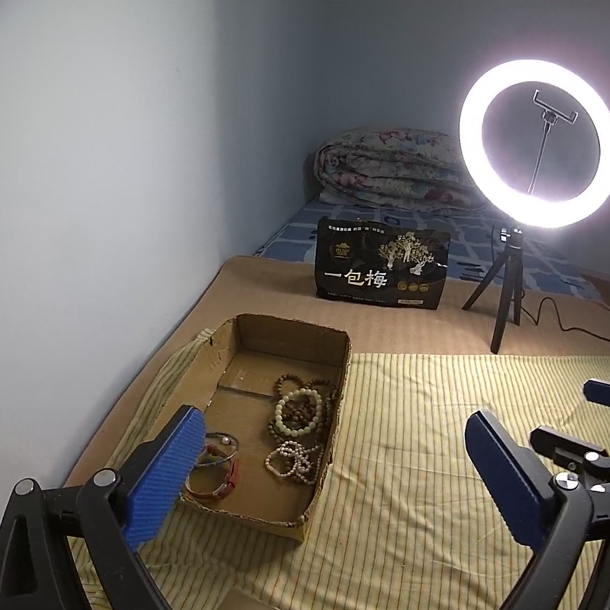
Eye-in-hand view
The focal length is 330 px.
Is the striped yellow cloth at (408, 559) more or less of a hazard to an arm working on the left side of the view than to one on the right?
less

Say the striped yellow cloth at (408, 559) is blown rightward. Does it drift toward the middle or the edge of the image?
the edge

